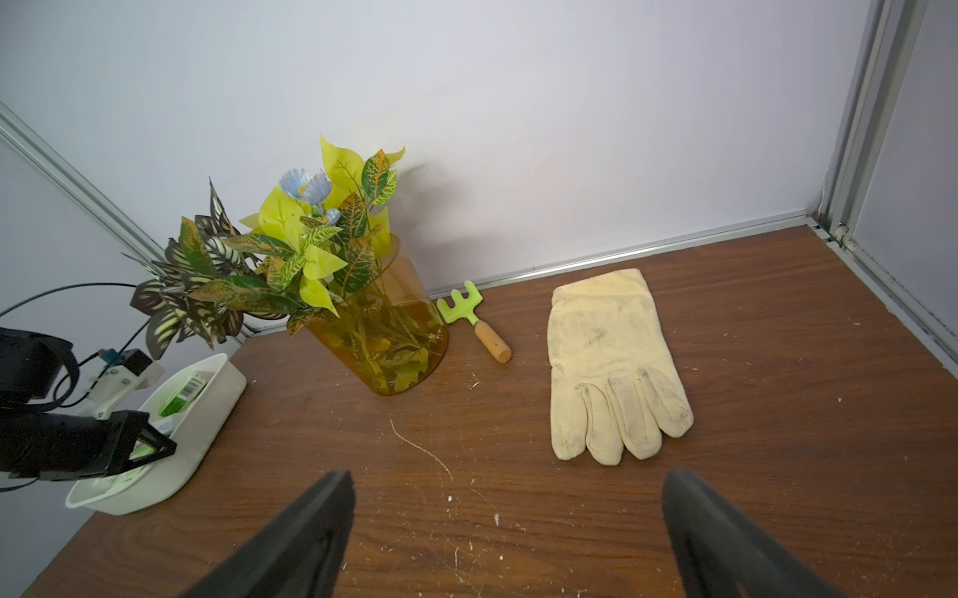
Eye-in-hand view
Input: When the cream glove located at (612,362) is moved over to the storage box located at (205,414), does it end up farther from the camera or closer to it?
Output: farther
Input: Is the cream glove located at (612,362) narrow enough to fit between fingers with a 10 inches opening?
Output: yep
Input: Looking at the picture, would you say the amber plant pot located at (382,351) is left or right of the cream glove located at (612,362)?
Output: left
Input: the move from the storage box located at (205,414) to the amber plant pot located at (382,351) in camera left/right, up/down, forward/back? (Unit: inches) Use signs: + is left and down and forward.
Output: -13.4, -4.6, -4.6
